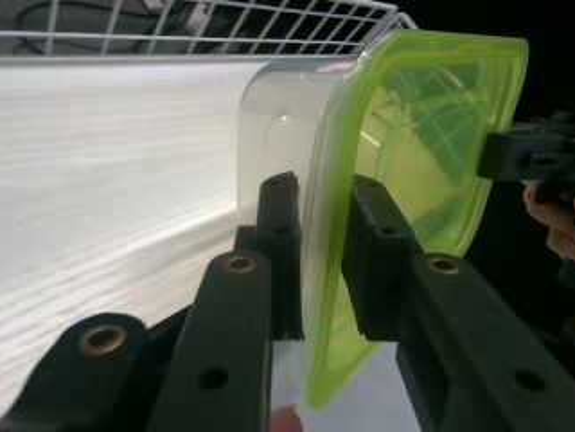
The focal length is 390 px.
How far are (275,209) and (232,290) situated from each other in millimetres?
31

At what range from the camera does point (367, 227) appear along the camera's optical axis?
85 millimetres

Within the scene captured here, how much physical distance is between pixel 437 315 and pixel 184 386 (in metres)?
0.040

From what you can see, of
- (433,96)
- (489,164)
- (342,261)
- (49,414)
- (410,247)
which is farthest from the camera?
(489,164)

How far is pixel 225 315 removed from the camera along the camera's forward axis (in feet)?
0.203

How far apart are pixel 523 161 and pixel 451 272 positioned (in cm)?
16.1

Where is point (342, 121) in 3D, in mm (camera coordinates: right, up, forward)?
(14, 23, 96)

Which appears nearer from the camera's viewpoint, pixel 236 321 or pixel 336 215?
pixel 236 321

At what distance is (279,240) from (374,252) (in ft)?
0.065

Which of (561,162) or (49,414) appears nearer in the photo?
(49,414)

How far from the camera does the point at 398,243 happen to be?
3.14 inches

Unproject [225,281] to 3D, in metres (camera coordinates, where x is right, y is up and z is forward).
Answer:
(-0.011, -0.012, 0.070)

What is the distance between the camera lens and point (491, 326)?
5.9 centimetres

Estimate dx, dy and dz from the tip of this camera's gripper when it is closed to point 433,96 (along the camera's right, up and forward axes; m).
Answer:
(0.053, 0.060, 0.059)

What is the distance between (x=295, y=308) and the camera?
8.5 cm

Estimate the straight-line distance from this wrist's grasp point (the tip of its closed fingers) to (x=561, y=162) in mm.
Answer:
156

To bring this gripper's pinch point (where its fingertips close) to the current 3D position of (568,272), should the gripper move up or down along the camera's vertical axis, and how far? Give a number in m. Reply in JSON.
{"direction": "down", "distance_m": 0.030}

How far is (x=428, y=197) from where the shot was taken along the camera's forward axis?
0.201 m

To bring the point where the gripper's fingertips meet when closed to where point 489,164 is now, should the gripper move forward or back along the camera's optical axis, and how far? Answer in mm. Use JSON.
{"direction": "forward", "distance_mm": 91}

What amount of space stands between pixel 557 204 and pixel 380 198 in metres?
0.194

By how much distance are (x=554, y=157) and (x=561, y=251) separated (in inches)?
3.12

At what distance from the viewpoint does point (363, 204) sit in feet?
0.306

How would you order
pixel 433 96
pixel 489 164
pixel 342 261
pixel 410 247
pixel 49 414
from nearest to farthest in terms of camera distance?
pixel 49 414
pixel 410 247
pixel 342 261
pixel 433 96
pixel 489 164

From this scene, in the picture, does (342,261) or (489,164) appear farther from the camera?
(489,164)

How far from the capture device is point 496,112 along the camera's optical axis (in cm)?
19.4

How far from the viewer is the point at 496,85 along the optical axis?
18.6cm

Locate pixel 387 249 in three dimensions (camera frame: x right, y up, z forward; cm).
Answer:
(2.1, -0.7, 8.0)
